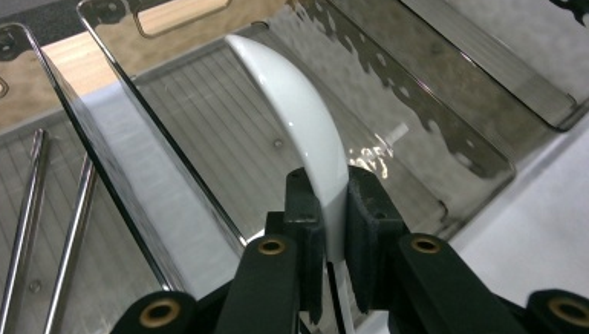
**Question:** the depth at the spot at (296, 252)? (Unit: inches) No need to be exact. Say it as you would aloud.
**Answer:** Three inches

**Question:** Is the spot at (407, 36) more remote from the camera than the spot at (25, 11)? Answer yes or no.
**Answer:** No

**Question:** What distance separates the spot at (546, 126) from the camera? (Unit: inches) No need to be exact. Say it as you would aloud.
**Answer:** Eight inches

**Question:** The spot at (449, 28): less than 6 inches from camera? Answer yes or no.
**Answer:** No

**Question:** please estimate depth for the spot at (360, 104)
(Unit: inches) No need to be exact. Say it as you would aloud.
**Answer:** Eleven inches

